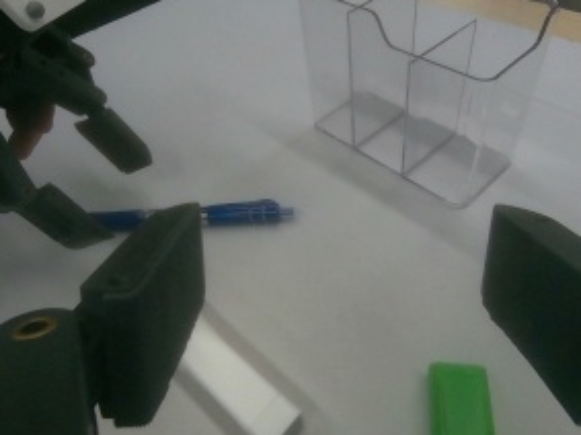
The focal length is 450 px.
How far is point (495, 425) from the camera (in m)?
0.181
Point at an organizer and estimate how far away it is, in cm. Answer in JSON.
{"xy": [428, 78], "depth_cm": 21.8}
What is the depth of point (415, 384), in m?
0.195
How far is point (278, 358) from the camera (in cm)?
21.0
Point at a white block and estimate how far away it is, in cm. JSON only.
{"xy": [243, 390], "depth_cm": 18.1}
